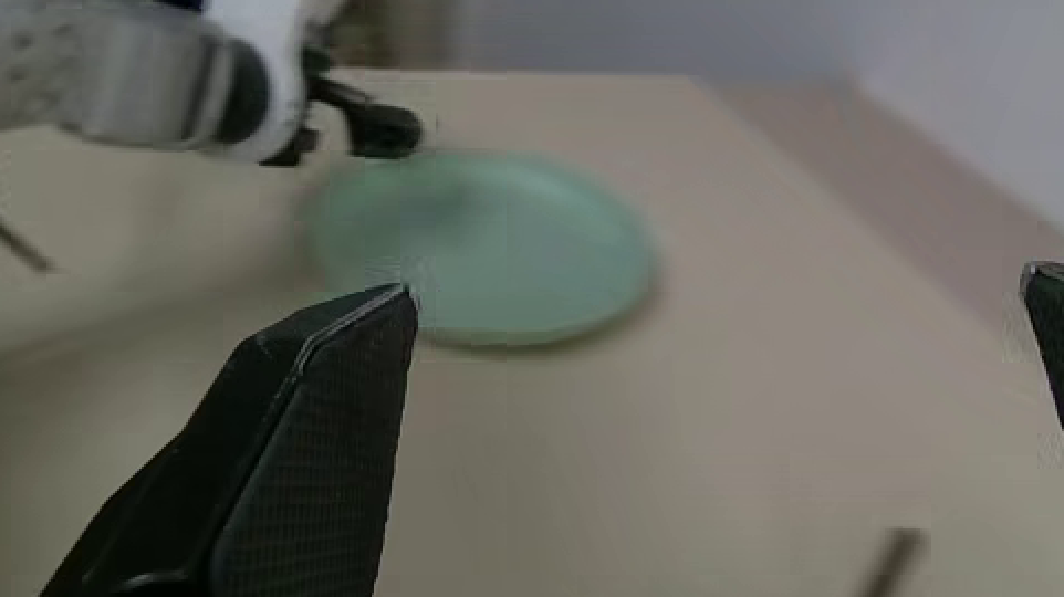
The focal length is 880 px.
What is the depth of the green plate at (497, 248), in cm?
52.9
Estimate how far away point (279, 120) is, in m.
0.399
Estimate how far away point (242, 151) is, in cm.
40.2
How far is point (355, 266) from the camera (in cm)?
46.7
